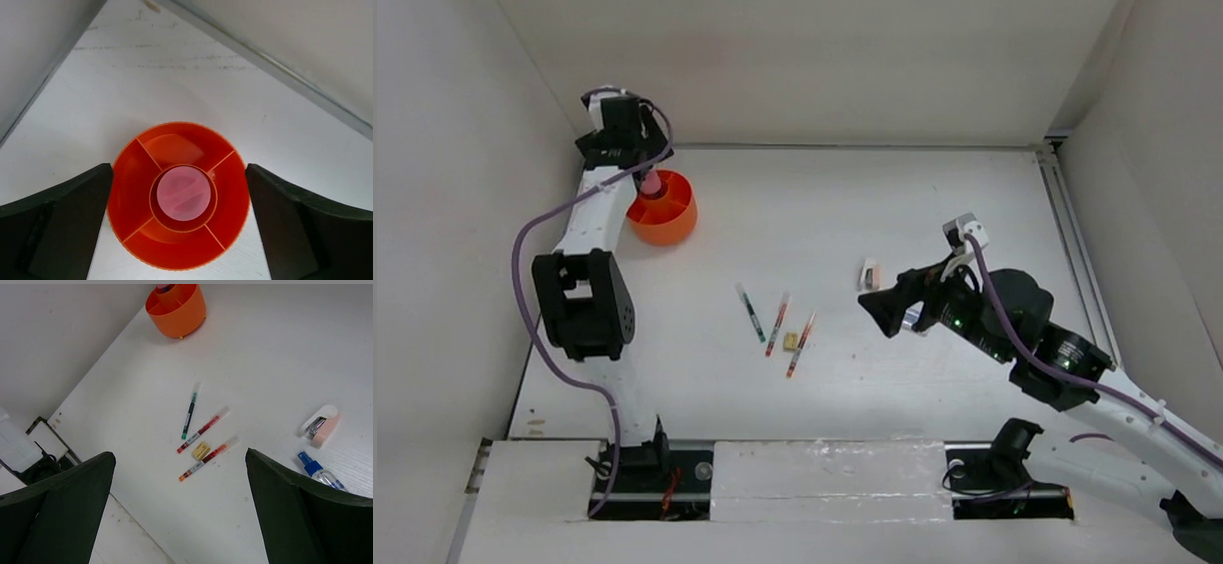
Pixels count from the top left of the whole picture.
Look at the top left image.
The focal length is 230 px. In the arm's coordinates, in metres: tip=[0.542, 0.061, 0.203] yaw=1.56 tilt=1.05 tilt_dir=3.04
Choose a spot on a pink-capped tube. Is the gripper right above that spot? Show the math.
Pink-capped tube: at (183, 193)
Going straight down, the gripper lands at: (172, 170)
Gap right in the picture: about 0.009 m
Gap up in the picture: about -0.020 m
Picture right, in the arm's axes = (cos(yaw), sin(yaw)) = (cos(1.56), sin(1.56)) = (0.011, 1.000)
Picture up, in the arm's axes = (-sin(yaw), cos(yaw)) = (-1.000, 0.011)
Move = gap right * picture right + gap up * picture up = 0.009 * (0.011, 1.000) + (-0.020) * (-1.000, 0.011) = (0.020, 0.009) m
Target = tip + move = (0.542, 0.061) + (0.020, 0.009) = (0.562, 0.070) m
Length of the move = sqrt(0.020^2 + 0.009^2) = 0.022 m
Lined up (within 0.02 m)? 0.022 >= 0.02, so no
